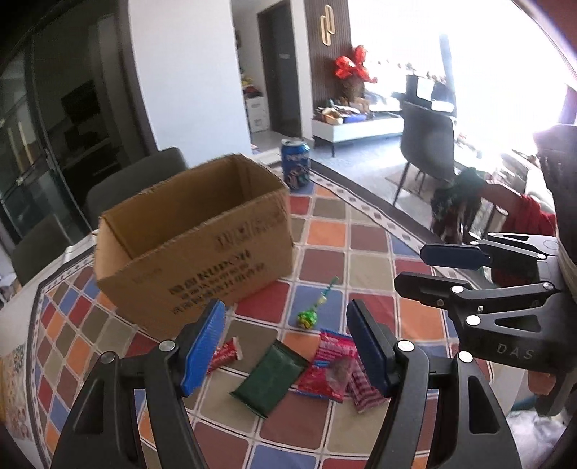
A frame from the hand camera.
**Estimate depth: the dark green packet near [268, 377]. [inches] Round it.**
9 in

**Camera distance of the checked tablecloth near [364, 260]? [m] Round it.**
0.34 m

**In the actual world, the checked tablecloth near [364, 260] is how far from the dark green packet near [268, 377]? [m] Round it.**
0.23 m

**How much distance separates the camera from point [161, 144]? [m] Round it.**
1.07 m

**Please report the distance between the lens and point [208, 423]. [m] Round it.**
0.18 m

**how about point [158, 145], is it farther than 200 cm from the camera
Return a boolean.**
False

